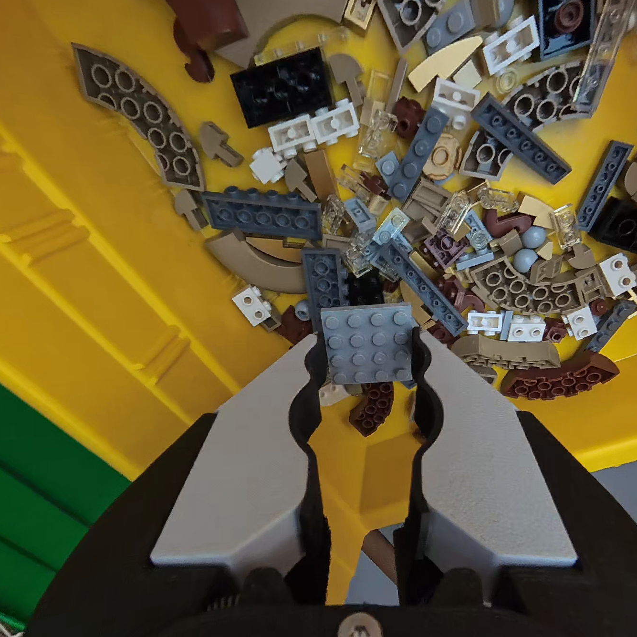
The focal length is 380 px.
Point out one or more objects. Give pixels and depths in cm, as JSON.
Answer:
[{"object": "yellow bin", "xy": [62, 219], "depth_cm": 13.7}, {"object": "light grey square studded plate", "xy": [367, 342], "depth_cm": 14.5}]

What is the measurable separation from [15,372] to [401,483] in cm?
17.1

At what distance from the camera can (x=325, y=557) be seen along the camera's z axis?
16.5 cm

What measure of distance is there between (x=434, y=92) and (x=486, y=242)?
5.9 cm

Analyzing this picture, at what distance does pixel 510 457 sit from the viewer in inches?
2.86

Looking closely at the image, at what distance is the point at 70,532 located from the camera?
21.2 centimetres

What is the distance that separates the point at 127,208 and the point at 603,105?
177 millimetres

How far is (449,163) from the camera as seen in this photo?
0.150 m

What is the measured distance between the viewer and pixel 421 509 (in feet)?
0.213

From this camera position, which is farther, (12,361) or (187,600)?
(12,361)

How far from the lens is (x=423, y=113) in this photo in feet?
0.470

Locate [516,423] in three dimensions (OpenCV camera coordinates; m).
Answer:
(0.047, 0.025, 0.081)

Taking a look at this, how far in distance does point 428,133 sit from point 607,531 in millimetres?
132

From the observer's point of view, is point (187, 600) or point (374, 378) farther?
point (374, 378)

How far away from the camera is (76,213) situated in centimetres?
14.1

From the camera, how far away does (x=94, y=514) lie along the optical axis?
22.7 centimetres

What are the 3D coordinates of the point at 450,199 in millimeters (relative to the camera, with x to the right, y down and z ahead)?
(55, -47, 157)
